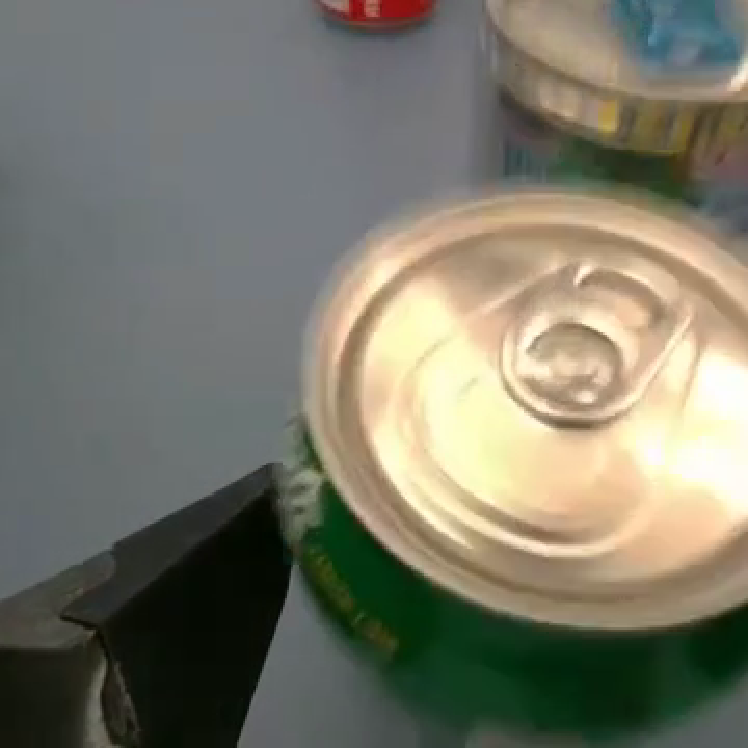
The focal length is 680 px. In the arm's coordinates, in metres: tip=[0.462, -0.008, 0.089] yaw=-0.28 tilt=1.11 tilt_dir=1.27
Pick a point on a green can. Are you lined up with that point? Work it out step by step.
Green can: pixel (574, 499)
Going straight down, the gripper lands at: (516, 496)
Gap right in the image ≈ 0.001 m
Gap up in the image ≈ -0.024 m
Image right, in the arm's axes = (cos(yaw), sin(yaw)) = (cos(-0.28), sin(-0.28)) = (0.961, -0.276)
Image up, in the arm's axes = (-sin(yaw), cos(yaw)) = (0.276, 0.961)
Move = gap right × image right + gap up × image up = 0.001 × (0.961, -0.276) + (-0.024) × (0.276, 0.961) = (-0.006, -0.023) m
Goal = tip + move = (0.462, -0.008) + (-0.006, -0.023) = (0.456, -0.031) m
Distance to move = √((-0.006)² + (-0.023)²) = 0.024 m
Lined up (within 0.02 m)? 0.024 ≥ 0.02, so no
